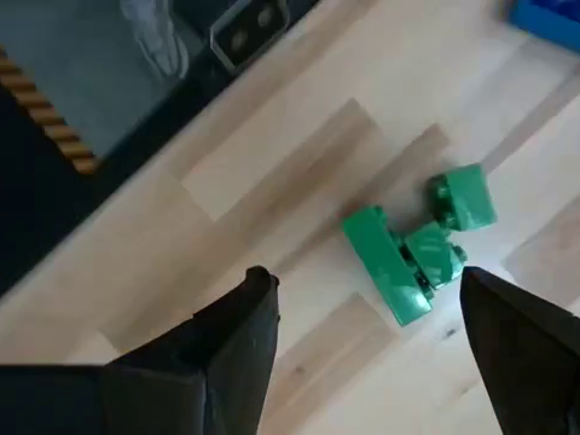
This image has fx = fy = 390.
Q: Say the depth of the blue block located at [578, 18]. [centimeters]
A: Around 19.0 cm.
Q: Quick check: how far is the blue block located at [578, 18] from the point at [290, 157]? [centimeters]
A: Around 17.3 cm.
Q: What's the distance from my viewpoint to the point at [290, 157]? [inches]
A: Around 9.4 in.
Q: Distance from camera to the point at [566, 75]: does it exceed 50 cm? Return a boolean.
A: False
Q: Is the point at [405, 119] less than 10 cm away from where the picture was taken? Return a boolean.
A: False
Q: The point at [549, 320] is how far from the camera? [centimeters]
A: Around 6.7 cm.
